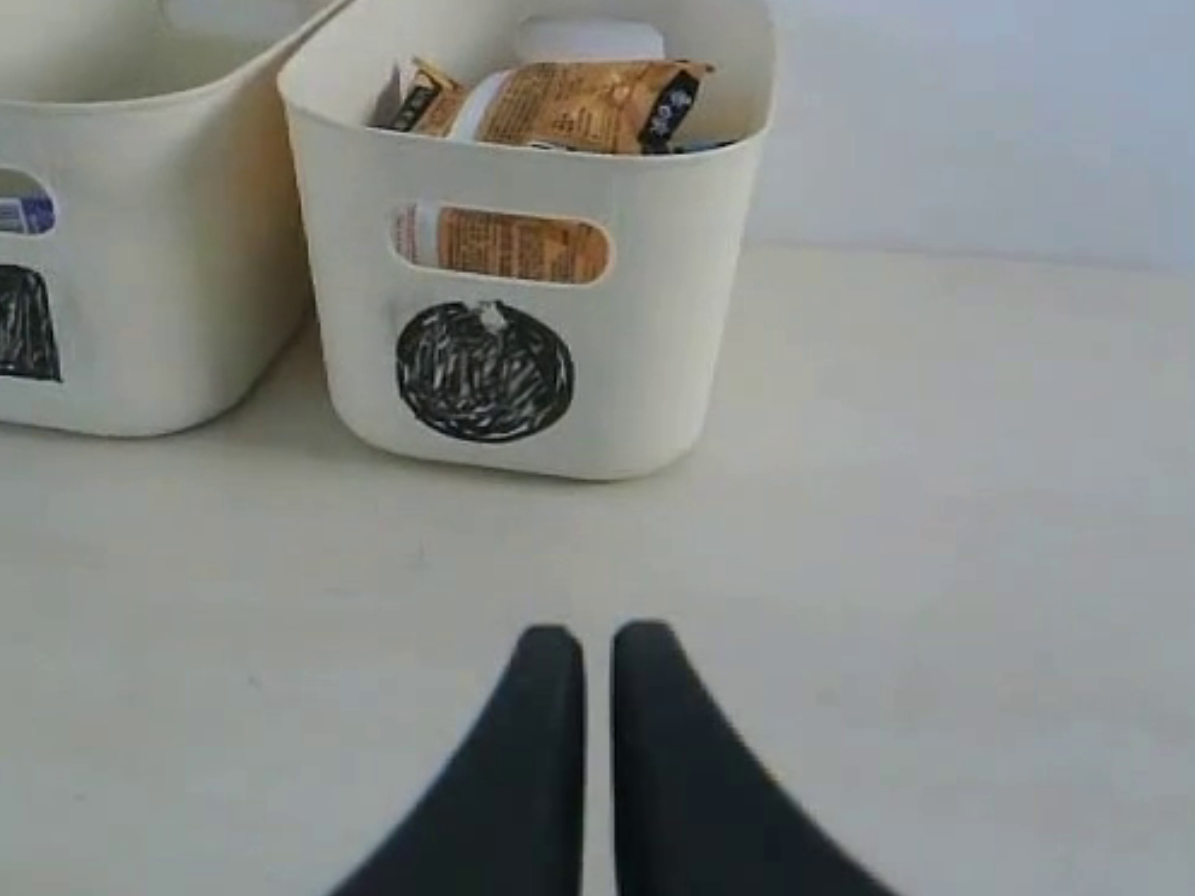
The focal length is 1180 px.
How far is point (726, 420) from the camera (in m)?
0.521
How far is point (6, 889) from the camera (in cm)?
31.5
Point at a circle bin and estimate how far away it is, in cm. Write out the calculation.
Location: (591, 388)
Edge pixels: (302, 194), (741, 239)
Size in pixels = √((741 − 302)² + (239 − 194)²) = 441 px
True size ≈ 15.7 cm
Depth = focal length × true size ÷ size in pixels = 1180 × 15.7 ÷ 441 = 42.0 cm
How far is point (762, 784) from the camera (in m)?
0.086
